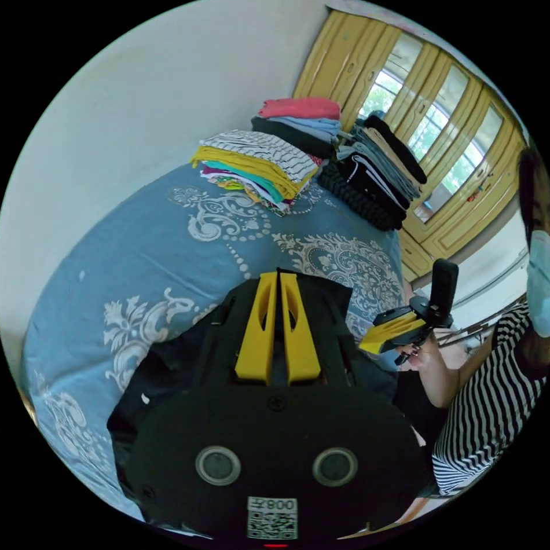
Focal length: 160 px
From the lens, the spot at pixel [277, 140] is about 0.550 meters away.
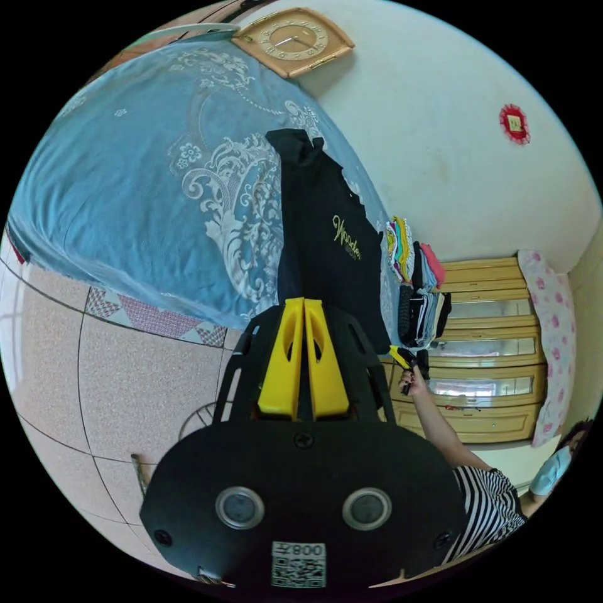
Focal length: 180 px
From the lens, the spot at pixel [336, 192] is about 0.599 meters away.
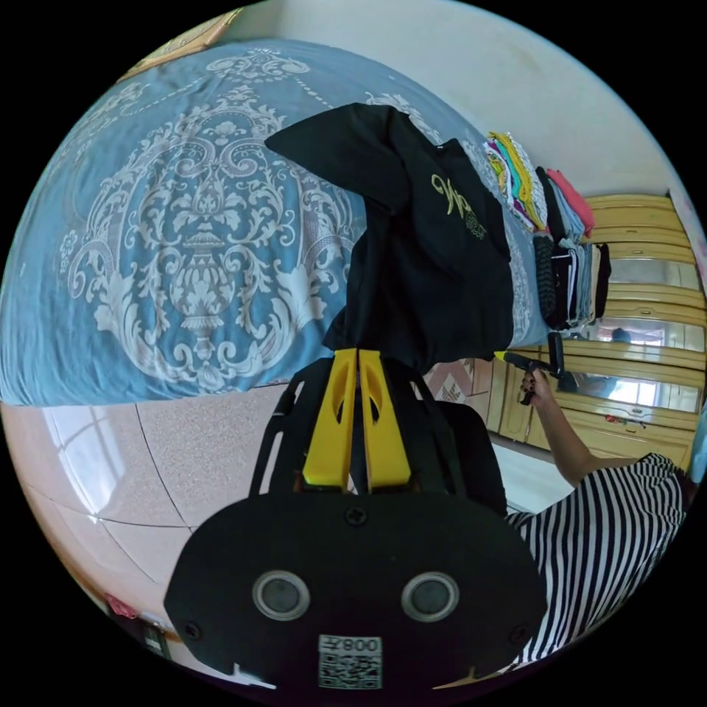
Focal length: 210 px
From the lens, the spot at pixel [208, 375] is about 0.212 meters away.
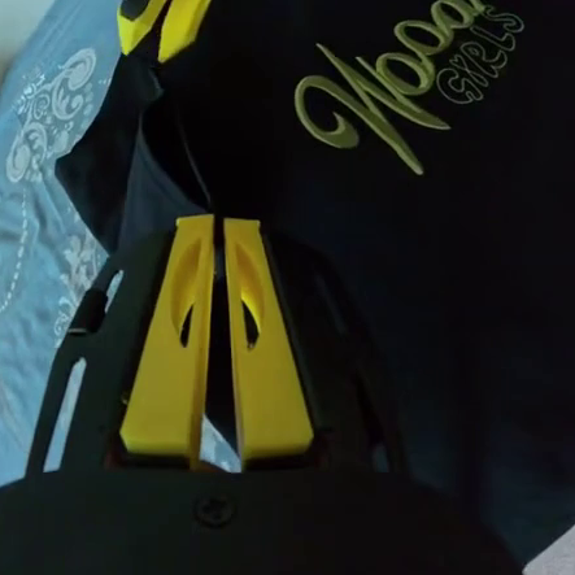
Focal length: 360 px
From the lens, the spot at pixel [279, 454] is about 0.069 meters away.
